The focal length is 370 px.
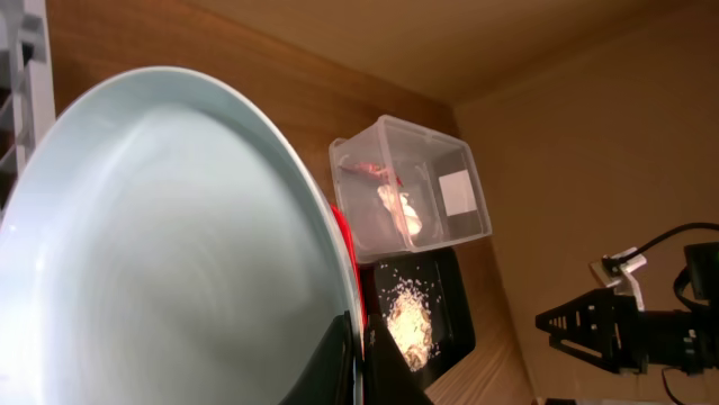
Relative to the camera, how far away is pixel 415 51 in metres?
0.65

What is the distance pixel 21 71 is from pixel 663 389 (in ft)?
3.57

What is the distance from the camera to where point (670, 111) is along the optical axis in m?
0.72

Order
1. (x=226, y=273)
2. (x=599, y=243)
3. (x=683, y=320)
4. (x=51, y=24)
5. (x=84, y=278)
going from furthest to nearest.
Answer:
(x=599, y=243) → (x=683, y=320) → (x=51, y=24) → (x=84, y=278) → (x=226, y=273)

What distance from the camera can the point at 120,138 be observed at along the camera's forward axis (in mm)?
164

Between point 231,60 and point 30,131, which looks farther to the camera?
point 231,60

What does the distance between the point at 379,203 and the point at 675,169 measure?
25.90 inches

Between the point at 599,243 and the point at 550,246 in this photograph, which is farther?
the point at 550,246

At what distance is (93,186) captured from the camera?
0.565ft

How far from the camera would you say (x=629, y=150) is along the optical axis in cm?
76.2

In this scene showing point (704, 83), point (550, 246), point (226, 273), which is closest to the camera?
point (226, 273)

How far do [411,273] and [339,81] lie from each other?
1.119 feet

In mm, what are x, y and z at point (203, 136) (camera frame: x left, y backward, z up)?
(65, -151, 27)

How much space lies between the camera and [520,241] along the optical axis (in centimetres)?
92.0

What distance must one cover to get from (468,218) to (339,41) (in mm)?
395

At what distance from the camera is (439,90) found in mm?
849

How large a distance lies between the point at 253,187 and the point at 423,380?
50.2cm

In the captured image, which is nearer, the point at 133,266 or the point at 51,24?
the point at 133,266

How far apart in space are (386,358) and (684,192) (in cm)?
90.8

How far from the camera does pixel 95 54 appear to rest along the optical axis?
316mm

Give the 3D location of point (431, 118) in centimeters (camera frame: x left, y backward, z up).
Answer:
(-17.1, -86.6, 19.9)

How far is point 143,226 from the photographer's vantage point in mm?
168

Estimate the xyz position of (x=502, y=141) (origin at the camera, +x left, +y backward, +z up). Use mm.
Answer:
(-364, -927, 156)
